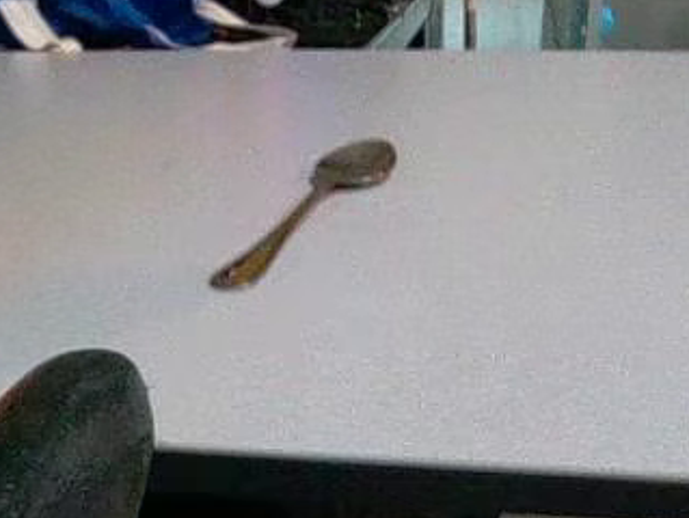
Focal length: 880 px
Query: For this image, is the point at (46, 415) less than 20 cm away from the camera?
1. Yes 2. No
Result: 1. Yes
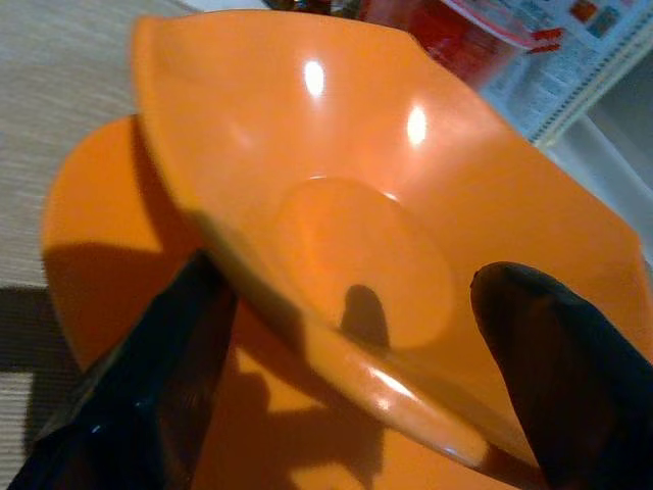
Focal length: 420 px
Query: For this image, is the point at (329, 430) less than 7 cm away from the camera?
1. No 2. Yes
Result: 1. No
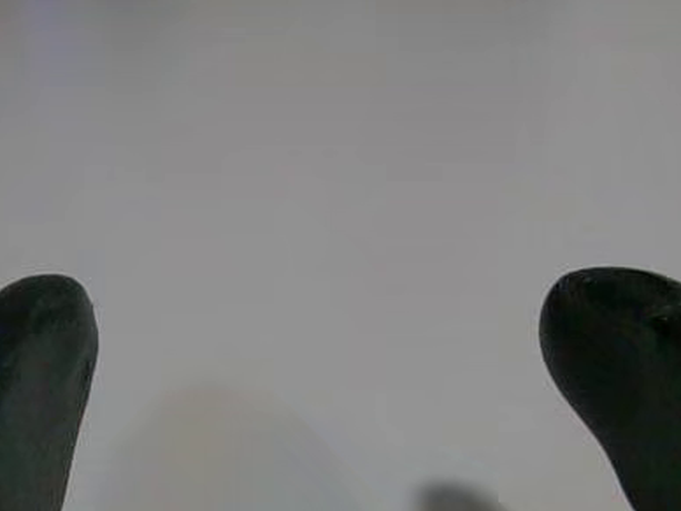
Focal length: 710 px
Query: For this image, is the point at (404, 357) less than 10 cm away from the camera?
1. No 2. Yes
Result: 1. No
